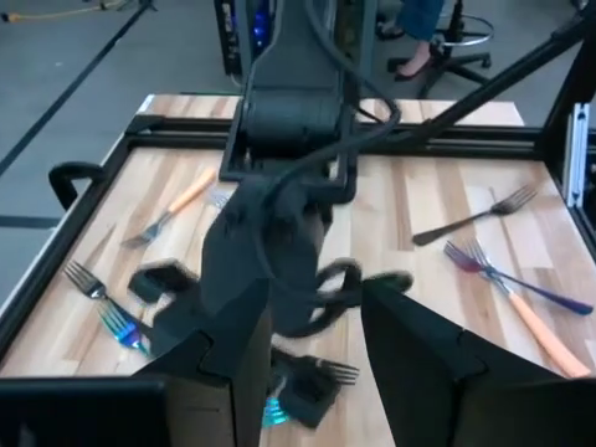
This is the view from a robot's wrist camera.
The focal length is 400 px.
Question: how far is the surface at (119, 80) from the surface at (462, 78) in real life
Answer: 2.22 m

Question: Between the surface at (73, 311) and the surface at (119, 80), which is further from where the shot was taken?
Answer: the surface at (119, 80)

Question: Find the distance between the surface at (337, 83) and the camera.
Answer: 0.27 m

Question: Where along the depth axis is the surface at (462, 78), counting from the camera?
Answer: 2.48 m

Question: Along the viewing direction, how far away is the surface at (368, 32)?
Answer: 1.88 m

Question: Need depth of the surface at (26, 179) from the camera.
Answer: 2.00 m

